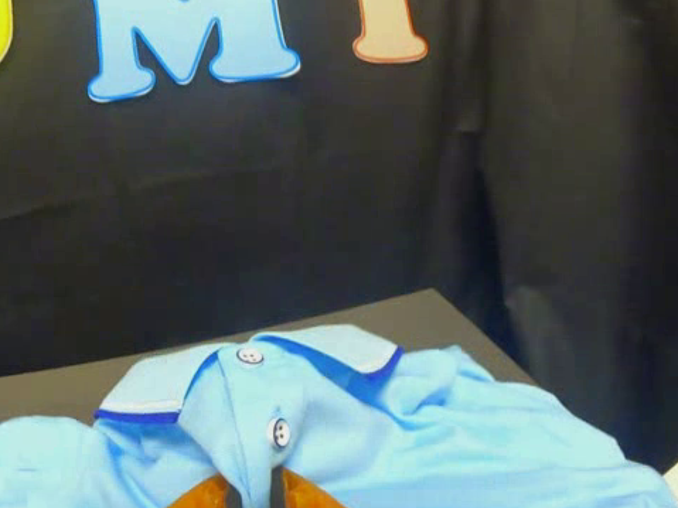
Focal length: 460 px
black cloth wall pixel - (143, 188)
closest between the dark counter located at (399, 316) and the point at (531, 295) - the dark counter located at (399, 316)
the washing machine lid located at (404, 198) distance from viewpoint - washing machine lid not found
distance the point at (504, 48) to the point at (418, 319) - 781mm
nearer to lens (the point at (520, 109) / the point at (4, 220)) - the point at (4, 220)
